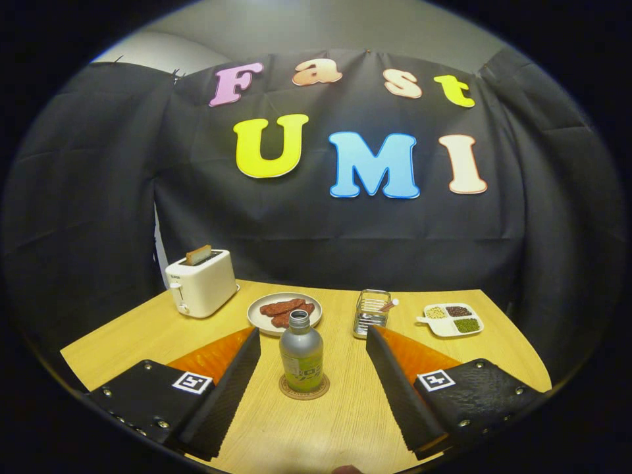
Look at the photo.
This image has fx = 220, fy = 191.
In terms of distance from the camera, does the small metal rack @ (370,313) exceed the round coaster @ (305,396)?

Yep

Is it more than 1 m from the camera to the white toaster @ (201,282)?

Nope

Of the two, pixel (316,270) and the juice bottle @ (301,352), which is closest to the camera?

juice bottle @ (301,352)

